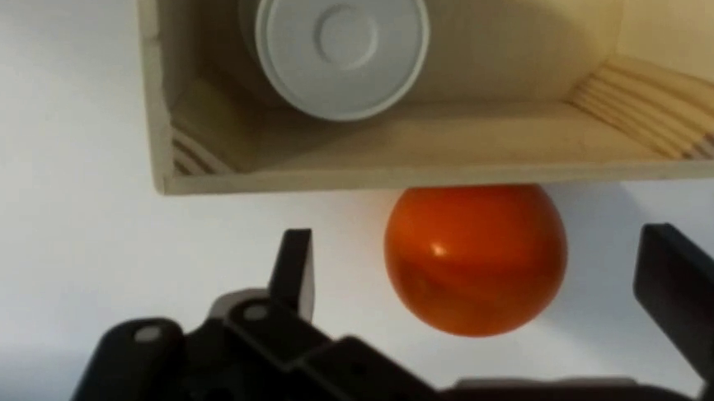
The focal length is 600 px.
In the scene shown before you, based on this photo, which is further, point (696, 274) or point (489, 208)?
point (489, 208)

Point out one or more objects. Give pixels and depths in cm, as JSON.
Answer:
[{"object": "small wooden box", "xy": [453, 179], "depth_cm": 13.3}, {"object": "upturned pale cup", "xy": [344, 30], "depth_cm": 11.6}, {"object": "orange ball", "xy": [476, 277], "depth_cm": 15.5}]

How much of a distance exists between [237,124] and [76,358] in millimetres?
113

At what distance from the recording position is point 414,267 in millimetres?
162

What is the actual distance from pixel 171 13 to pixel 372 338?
0.136 meters

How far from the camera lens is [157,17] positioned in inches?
4.21

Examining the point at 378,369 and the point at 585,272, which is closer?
the point at 378,369

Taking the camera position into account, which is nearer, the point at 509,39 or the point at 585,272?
the point at 509,39

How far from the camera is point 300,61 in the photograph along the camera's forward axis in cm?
11.8

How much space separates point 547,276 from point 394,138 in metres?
0.055

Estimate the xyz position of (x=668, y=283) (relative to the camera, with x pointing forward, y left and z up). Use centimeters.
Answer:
(14.3, -7.4, -2.0)

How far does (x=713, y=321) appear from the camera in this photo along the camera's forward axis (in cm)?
12.7

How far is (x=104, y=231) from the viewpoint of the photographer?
0.615 ft

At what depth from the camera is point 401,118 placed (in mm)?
162

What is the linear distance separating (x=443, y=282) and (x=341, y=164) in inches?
1.87

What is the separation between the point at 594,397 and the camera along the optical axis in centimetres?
9.4

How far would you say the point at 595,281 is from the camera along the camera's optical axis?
0.713 ft

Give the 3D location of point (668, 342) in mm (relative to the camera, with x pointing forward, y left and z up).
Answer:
(233, -119, -54)
